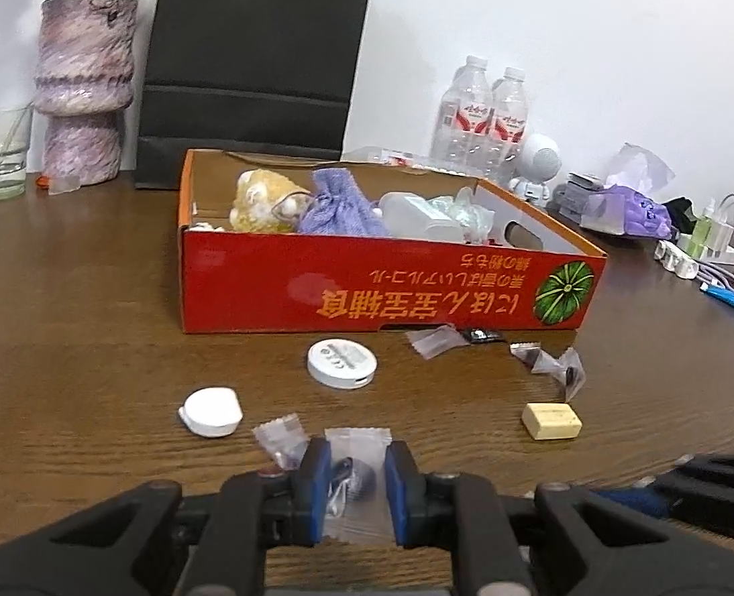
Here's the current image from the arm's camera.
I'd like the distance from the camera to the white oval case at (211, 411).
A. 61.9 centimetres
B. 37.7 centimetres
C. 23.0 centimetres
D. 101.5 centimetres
C
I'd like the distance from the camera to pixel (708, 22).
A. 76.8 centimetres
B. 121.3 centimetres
A
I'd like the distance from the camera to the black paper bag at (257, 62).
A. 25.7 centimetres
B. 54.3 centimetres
B
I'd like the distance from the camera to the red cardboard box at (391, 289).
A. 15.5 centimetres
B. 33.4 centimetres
B
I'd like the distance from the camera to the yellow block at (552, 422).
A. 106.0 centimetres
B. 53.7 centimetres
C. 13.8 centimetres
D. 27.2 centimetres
D
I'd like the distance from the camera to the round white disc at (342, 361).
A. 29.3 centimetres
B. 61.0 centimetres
A
